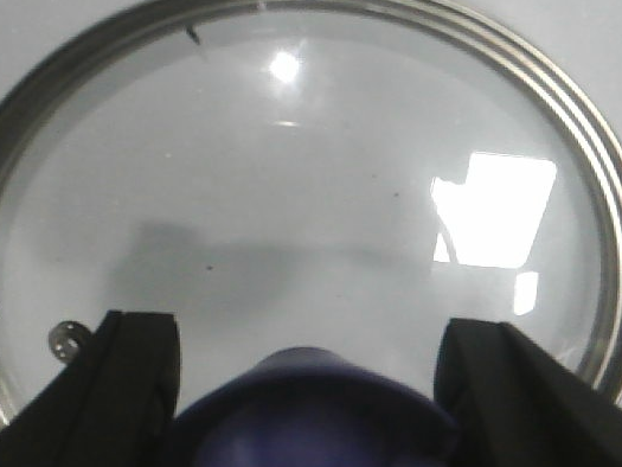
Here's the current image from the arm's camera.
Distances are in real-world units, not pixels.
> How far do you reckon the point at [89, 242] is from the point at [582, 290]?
approximately 13 cm
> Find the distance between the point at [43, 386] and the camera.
approximately 16 cm
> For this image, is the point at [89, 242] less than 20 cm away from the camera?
yes
